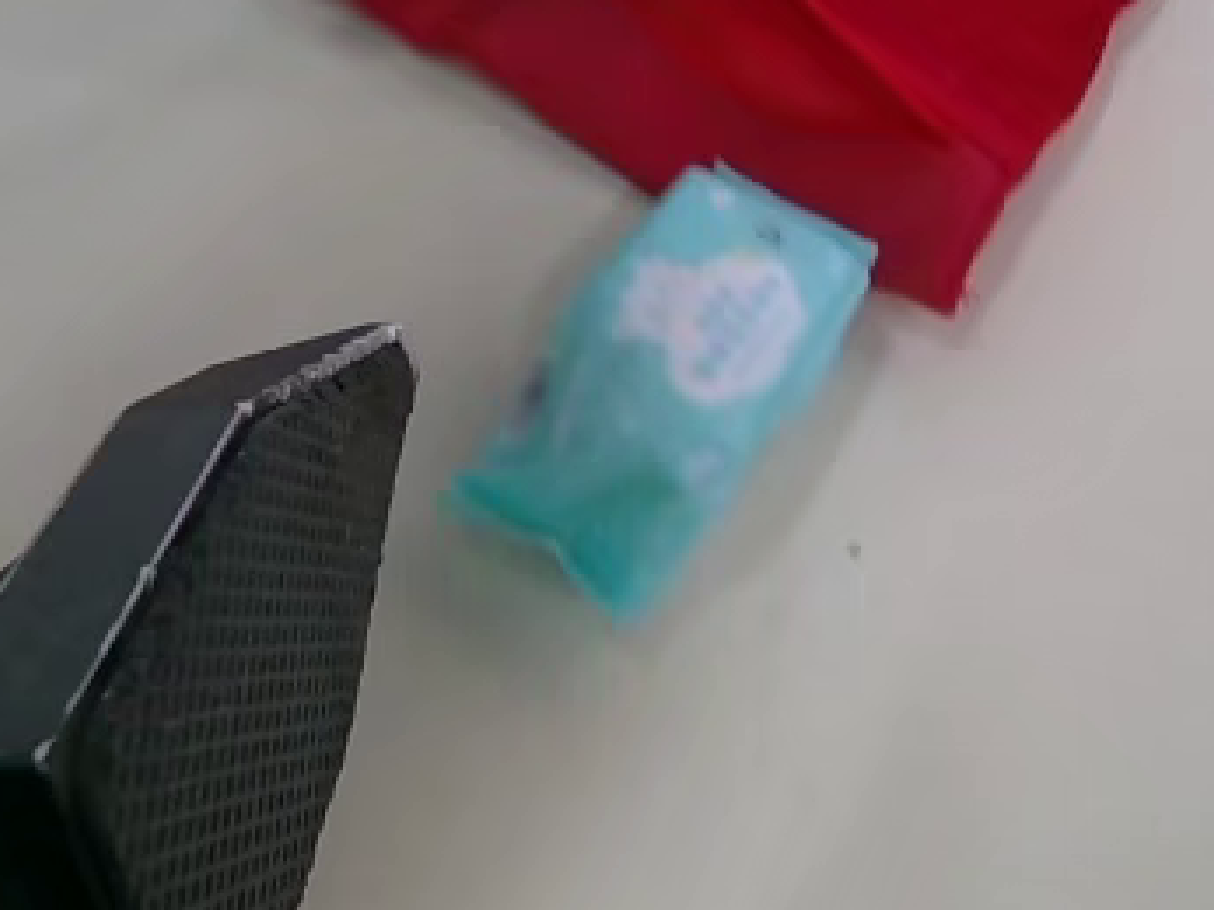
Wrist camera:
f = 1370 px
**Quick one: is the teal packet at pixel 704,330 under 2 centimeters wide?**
No.

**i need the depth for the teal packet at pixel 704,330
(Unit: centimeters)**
25 centimeters.

